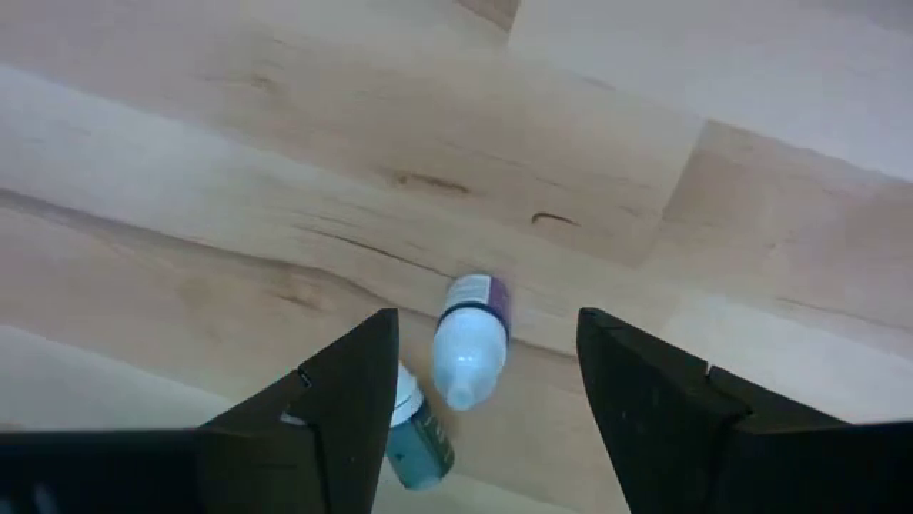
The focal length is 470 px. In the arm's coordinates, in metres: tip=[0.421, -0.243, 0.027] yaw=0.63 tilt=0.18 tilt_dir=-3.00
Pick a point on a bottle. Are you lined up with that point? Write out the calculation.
Bottle: pixel (474, 326)
Spot straight below the gripper: (498, 332)
Error right in the picture ≈ -0.005 m
Error up in the picture ≈ 0.002 m
Picture right, in the arm's axes = (cos(yaw), sin(yaw)) = (cos(0.63), sin(0.63)) = (0.808, 0.589)
Picture up, in the arm's axes = (-sin(yaw), cos(yaw)) = (-0.589, 0.808)
Move = error right × picture right + error up × picture up = -0.005 × (0.808, 0.589) + 0.002 × (-0.589, 0.808) = (-0.005, -0.001) m
New position = tip + move = (0.421, -0.243) + (-0.005, -0.001) = (0.416, -0.244) m
Length of the move = √((-0.005)² + (-0.001)²) = 0.005 m
Lined up (within 0.02 m)? 0.005 < 0.02, so yes
